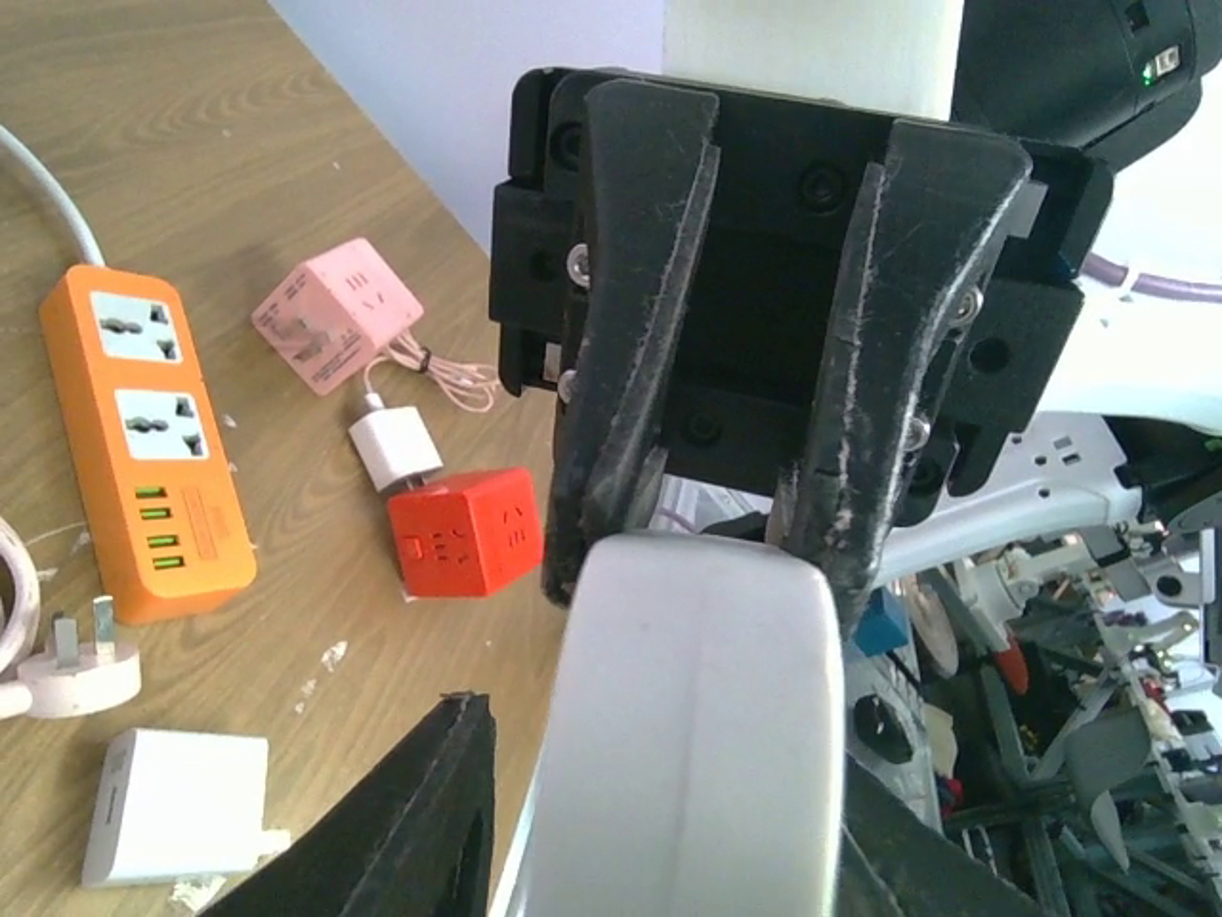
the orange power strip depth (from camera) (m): 0.306
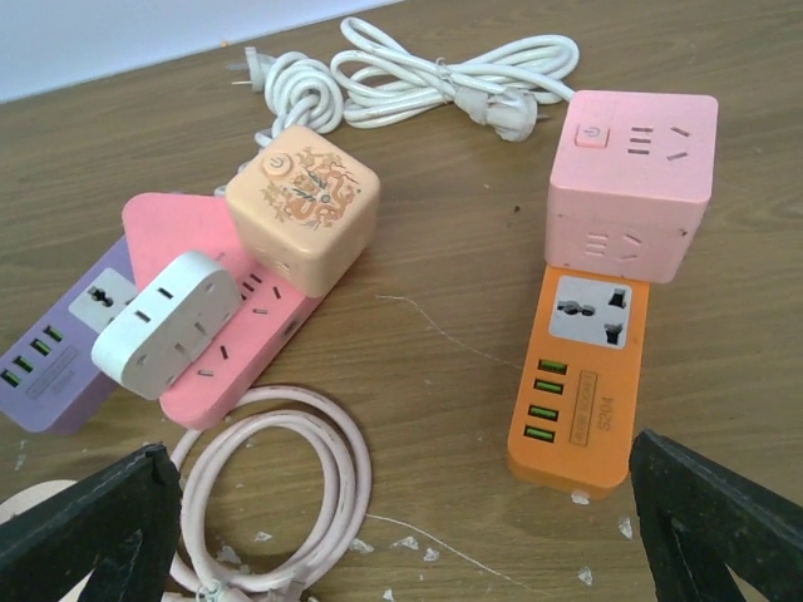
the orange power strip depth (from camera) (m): 0.205
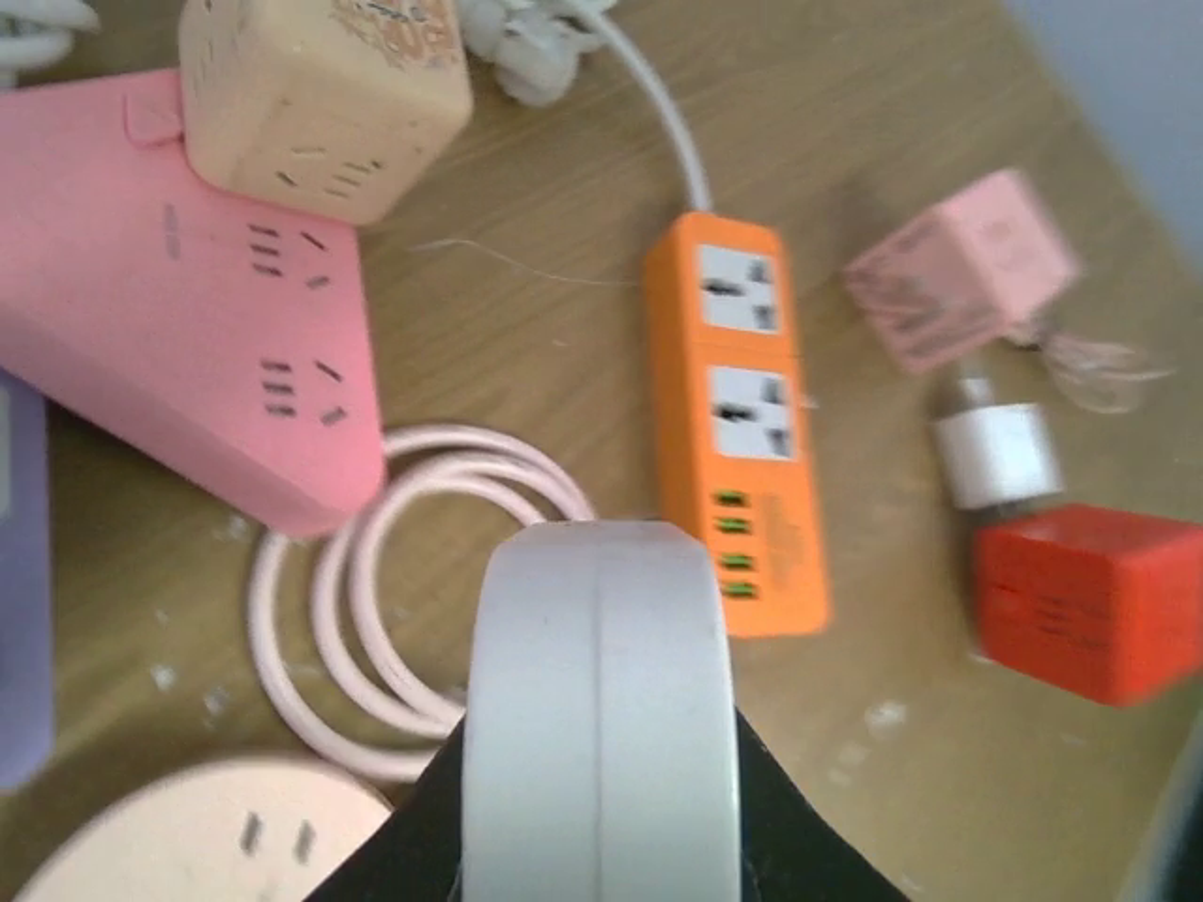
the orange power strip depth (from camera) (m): 0.260
